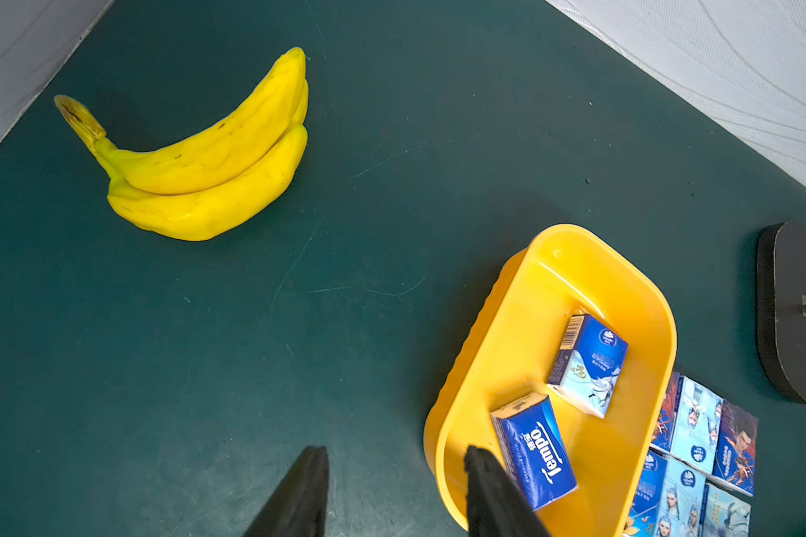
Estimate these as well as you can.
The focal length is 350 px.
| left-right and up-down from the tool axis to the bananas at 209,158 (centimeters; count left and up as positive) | [+13, +5] |
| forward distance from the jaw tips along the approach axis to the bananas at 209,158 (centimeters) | 18 |
